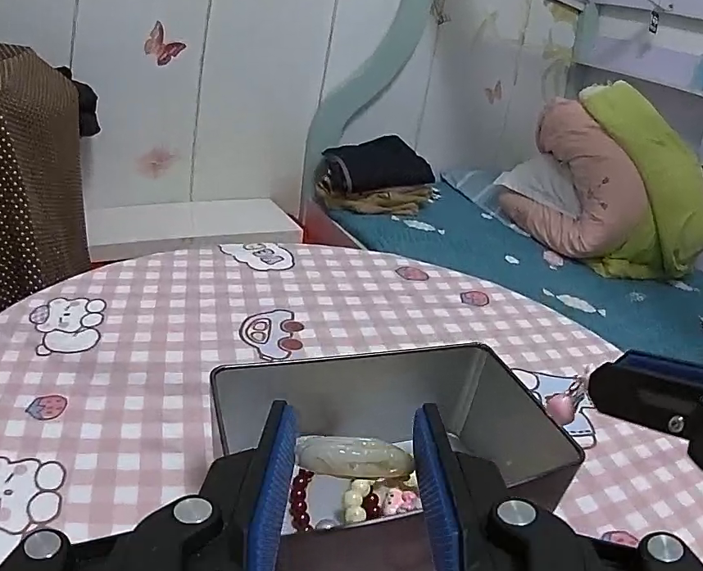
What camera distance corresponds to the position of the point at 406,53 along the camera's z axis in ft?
5.16

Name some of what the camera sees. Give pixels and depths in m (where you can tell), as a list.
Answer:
- open silver tin (504,419): 0.245 m
- cream bead bracelet (356,496)

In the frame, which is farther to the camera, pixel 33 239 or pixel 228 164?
pixel 228 164

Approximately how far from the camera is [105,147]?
1.33 meters

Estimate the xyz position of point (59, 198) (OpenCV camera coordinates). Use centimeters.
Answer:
(-58.1, -17.3, 87.1)

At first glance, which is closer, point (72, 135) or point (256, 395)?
point (256, 395)

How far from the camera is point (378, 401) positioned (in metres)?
0.25

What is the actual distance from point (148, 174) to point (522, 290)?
3.689 ft

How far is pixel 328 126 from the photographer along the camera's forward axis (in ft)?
5.21

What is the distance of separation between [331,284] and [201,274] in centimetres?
11.6

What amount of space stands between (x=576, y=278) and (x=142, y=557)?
139.9 centimetres

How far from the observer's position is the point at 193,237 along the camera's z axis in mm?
1302

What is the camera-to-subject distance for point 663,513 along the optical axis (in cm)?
23.7

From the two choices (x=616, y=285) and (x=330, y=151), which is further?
(x=330, y=151)

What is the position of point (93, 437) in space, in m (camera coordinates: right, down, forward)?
(-0.144, 0.085, 0.246)

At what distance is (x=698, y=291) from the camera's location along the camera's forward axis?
1350mm

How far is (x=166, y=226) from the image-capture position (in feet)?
4.38
